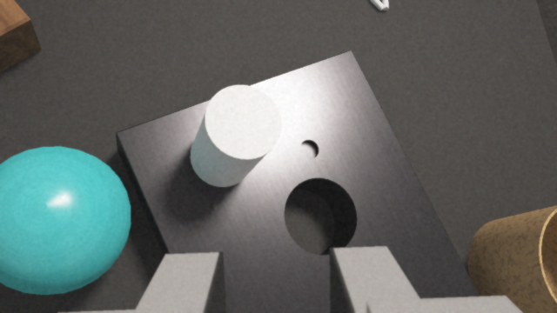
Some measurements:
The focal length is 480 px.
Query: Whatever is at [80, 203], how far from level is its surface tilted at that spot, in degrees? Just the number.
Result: 23
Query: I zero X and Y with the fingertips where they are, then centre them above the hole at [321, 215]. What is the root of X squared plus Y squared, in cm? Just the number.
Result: 6.1
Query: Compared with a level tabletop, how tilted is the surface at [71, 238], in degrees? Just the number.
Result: 30
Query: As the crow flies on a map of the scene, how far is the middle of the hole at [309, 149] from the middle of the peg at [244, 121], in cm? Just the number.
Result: 4.4
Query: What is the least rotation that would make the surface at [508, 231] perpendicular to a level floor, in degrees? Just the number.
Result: 1
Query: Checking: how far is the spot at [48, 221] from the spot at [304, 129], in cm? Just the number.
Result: 12.1
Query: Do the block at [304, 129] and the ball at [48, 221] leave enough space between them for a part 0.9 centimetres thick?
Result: No
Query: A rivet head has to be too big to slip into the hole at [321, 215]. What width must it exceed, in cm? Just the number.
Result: 3.7
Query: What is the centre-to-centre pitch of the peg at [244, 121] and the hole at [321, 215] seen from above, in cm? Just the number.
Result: 5.4
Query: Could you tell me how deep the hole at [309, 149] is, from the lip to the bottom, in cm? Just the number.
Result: 0.4
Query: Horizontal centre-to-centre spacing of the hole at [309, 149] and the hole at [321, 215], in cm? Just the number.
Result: 3.3
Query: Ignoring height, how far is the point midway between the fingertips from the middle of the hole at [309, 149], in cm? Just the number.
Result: 8.1
